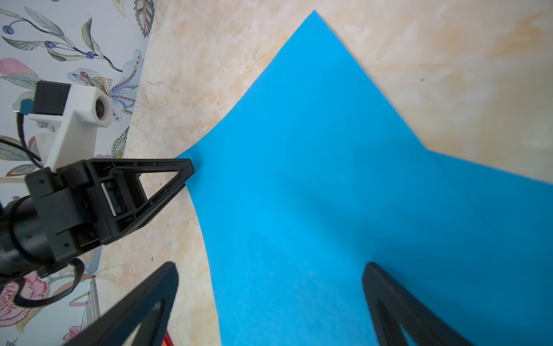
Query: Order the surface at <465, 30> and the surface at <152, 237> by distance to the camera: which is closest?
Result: the surface at <465, 30>
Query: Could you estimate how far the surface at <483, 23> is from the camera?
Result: approx. 0.08 m
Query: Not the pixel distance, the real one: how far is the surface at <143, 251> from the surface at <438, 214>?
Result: approx. 0.36 m
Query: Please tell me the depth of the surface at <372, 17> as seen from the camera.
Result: approx. 0.11 m
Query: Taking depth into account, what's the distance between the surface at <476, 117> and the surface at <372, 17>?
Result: approx. 0.07 m
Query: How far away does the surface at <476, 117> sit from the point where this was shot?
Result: approx. 0.08 m
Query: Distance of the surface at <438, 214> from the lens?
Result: approx. 0.08 m
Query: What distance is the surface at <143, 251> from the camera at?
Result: approx. 0.30 m
